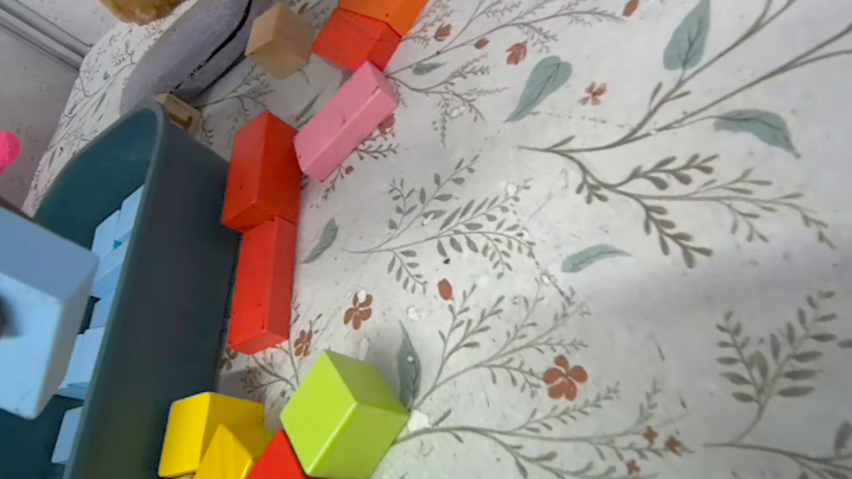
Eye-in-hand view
From this photo, how wide is the red cube at pixel column 263, row 179? Roughly is fine.

4 cm

In this picture, how far from the camera is the red cube at pixel column 263, row 179? Roughly is fine.

31 cm

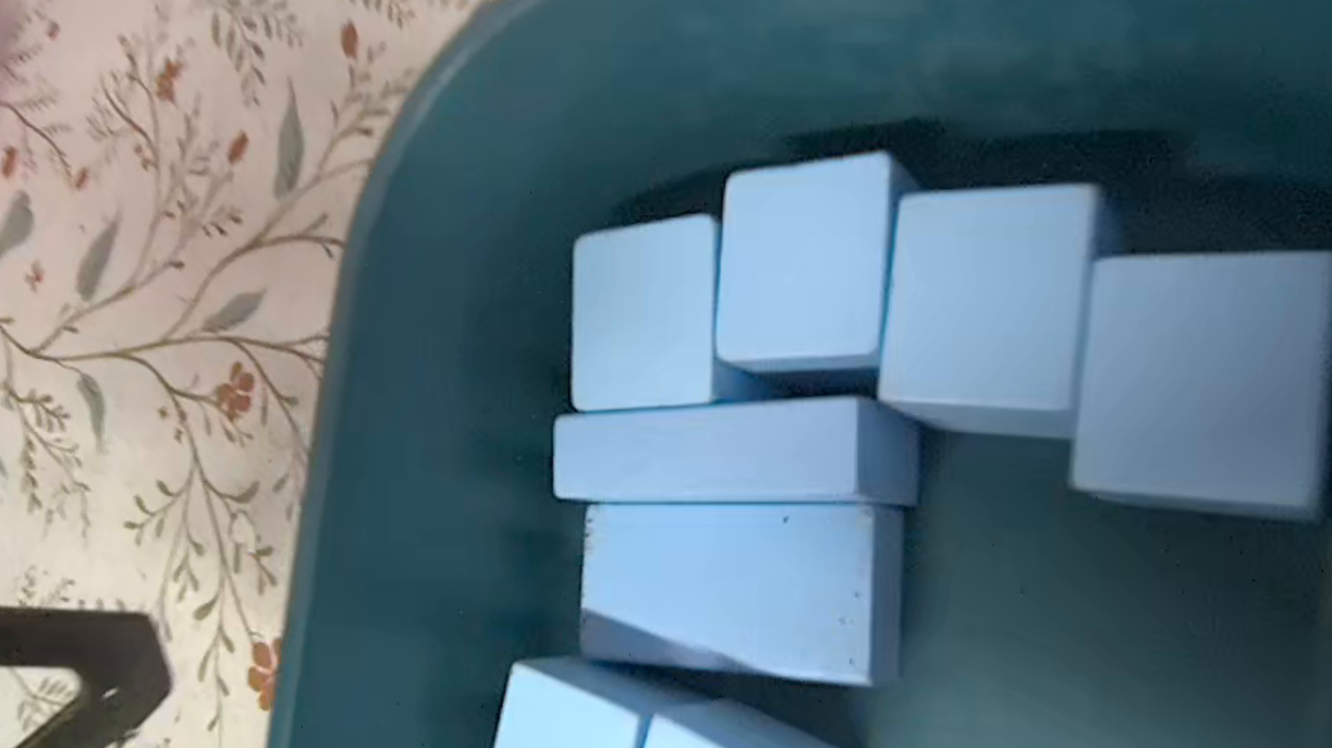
From this photo, how wide is the blue cube at pixel column 999, row 254? Roughly is fine.

3 cm

In this picture, how far from the camera is the blue cube at pixel column 999, row 254? Roughly is fine.

15 cm

